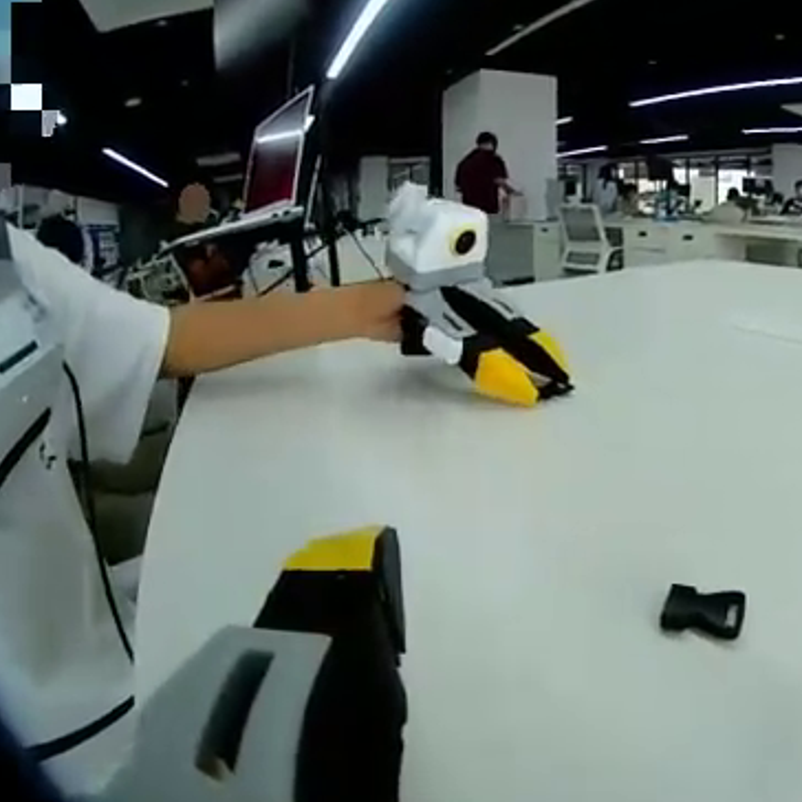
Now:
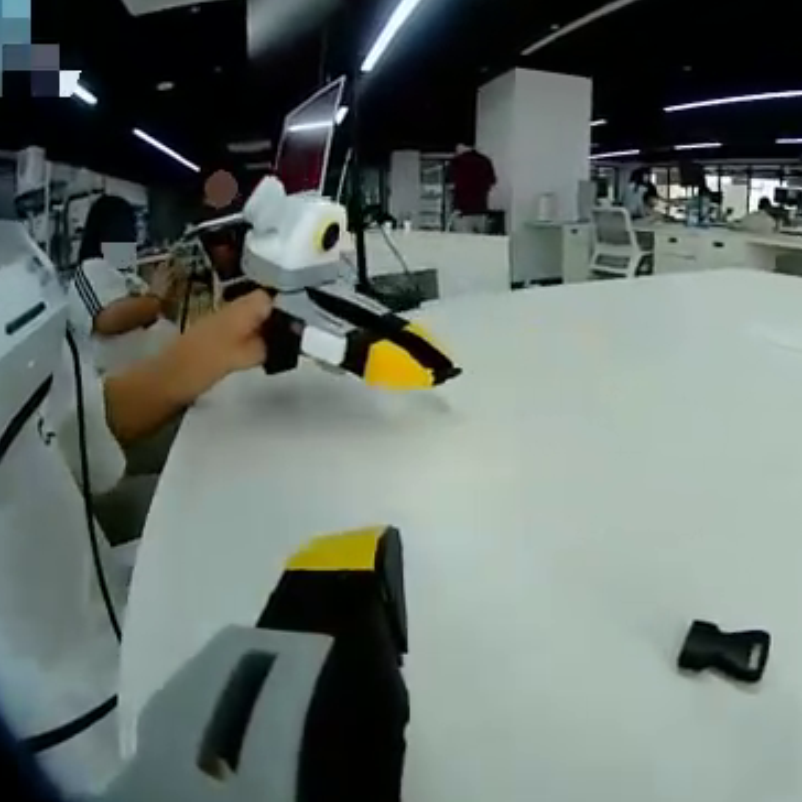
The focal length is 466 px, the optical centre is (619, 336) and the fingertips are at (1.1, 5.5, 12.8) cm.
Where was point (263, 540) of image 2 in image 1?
[266, 538]
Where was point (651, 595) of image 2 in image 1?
[632, 565]
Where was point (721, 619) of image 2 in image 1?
[698, 583]
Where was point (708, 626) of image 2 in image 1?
[686, 589]
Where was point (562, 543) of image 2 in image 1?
[548, 524]
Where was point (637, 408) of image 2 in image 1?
[614, 396]
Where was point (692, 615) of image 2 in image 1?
[671, 580]
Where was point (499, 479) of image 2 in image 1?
[488, 470]
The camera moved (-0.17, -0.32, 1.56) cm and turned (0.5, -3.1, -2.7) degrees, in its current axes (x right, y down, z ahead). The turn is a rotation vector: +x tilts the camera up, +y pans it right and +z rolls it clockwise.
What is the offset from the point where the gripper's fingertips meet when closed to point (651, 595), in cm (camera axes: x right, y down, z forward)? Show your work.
Match in image 1: (632, 565)
Lens distortion: too large to triangulate
Depth by eye: about 16.4 cm
Right of the camera: about 1.2 cm
Down from the camera: about 10.3 cm
From the fingertips = (right, down, depth) - fingertips = (1.2, 10.3, 16.4) - (1.1, 5.5, 12.8) = (0.1, 4.8, 3.6) cm
Would the fingertips close on that exact spot? no
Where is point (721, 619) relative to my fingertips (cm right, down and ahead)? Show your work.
Match in image 1: (698, 583)
Lens distortion: too large to triangulate
Depth by eye: about 15.0 cm
Right of the camera: about 3.9 cm
Down from the camera: about 10.8 cm
From the fingertips = (right, down, depth) - fingertips = (3.9, 10.8, 15.0) - (1.1, 5.5, 12.8) = (2.8, 5.3, 2.2) cm
Would the fingertips close on that exact spot? no
